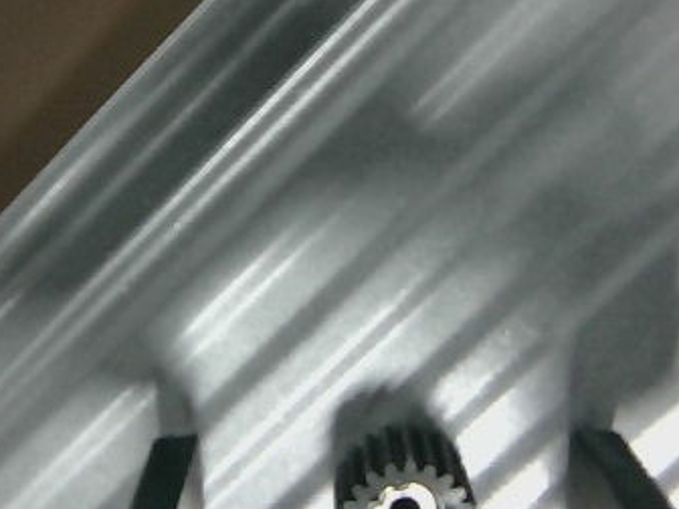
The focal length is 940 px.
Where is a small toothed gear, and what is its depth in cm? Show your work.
Pixel: (403, 495)
Edge pixels: (336, 508), (471, 498)
Apparent span = √((471 - 336)² + (508 - 498)²) = 135 px
Real span ≈ 2.0 cm
Distance from the camera = focal length · real span / apparent span = 940 · 2.0 / 135 = 13.9 cm
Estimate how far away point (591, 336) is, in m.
0.146
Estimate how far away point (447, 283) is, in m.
0.146
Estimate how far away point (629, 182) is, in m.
0.142
